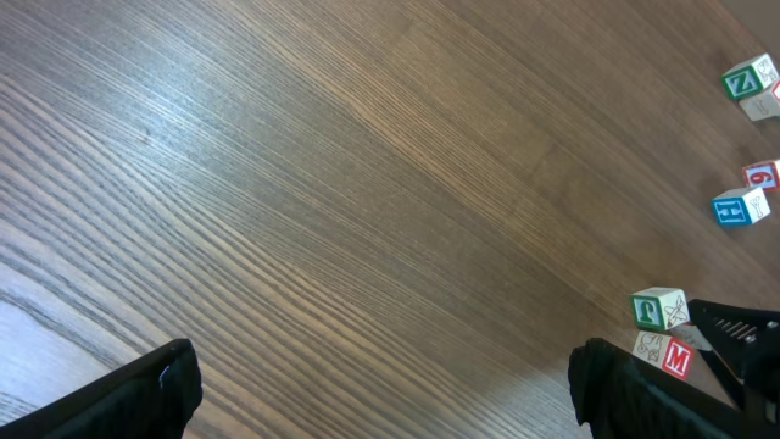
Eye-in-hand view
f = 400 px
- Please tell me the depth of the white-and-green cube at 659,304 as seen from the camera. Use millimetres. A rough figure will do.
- 344 mm.
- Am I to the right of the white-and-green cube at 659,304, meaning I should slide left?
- No.
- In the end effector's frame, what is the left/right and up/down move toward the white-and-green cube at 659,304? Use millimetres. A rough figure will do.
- Right: 236 mm and down: 145 mm.
